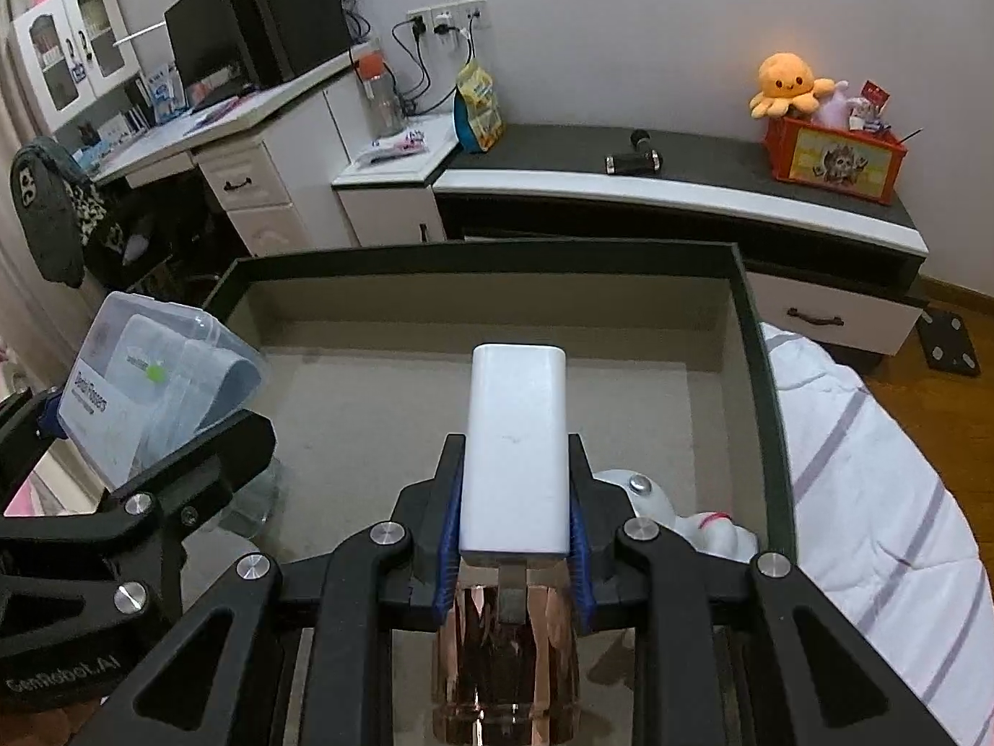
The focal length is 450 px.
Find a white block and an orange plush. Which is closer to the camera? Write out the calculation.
White block: at (516, 476), depth ≈ 9.3 cm
Orange plush: at (789, 85), depth ≈ 69.7 cm
Depths: 9.3 < 69.7
Answer: white block
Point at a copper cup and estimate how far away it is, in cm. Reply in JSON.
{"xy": [504, 682], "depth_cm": 8.2}
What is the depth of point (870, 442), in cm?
15.5
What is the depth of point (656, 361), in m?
0.208
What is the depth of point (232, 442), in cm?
9.7
